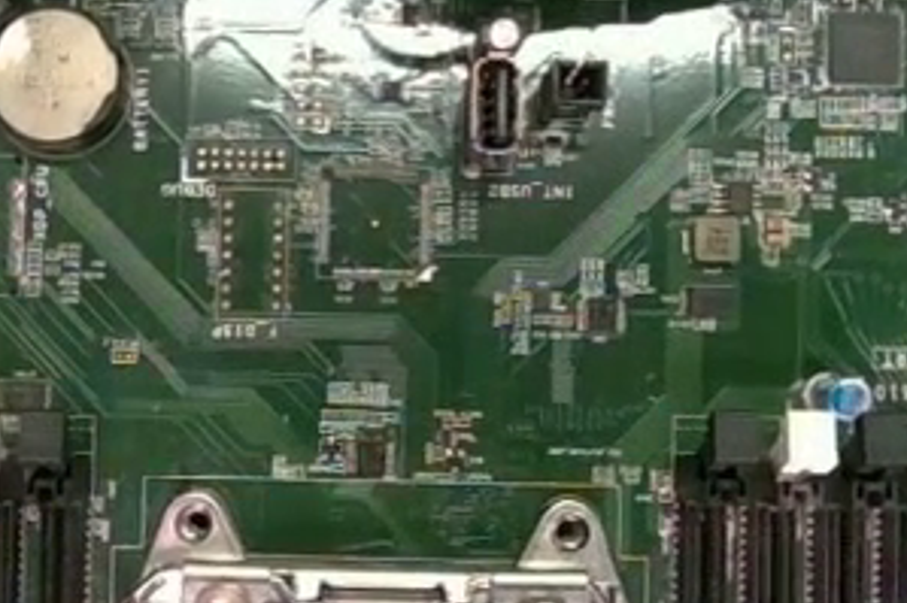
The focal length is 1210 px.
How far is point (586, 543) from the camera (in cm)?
17.8
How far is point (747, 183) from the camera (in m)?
0.181
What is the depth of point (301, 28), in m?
0.183
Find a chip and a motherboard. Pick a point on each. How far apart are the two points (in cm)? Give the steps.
Chip: pixel (859, 37), depth ≈ 18.2 cm
Motherboard: pixel (435, 271), depth ≈ 18.2 cm
Gap in the image plane ≈ 7.4 cm
Depth gap = 18.2 − 18.2 = 0.0 cm
Straight-line distance = √(gap in the image plane² + depth gap²) = √(7.4² + 0.0²) = 7.4 cm
